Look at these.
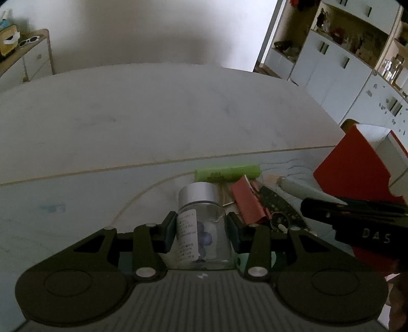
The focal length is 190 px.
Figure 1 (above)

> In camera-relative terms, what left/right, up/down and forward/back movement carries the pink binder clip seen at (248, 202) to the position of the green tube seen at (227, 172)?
Left 0.8 inches; up 1.2 inches; forward 0.8 inches
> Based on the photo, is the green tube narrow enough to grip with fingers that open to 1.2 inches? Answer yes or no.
Yes
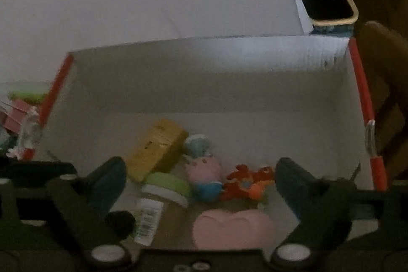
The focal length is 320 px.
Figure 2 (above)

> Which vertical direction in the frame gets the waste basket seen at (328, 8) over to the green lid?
Down
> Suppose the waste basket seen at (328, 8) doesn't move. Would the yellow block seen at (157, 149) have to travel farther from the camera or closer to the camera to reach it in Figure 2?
Farther
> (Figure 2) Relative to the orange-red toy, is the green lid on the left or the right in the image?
Left
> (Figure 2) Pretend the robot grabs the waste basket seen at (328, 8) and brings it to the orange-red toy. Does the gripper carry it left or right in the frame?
Left
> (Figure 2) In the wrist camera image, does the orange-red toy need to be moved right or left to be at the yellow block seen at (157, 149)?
Left
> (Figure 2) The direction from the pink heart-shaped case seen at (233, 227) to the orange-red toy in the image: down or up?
Up
